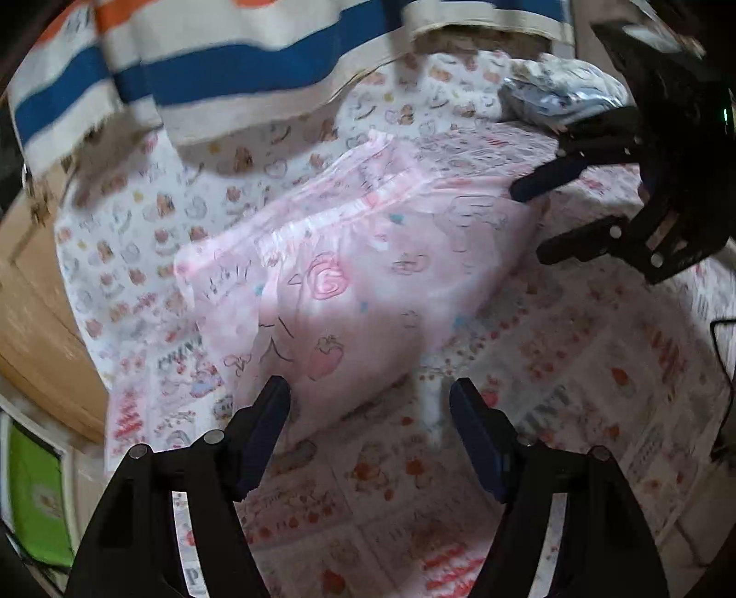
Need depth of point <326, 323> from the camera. 4.9 inches
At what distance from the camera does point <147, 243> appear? 12.4 inches
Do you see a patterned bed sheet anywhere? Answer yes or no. yes
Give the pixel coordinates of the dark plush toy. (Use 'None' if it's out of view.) None
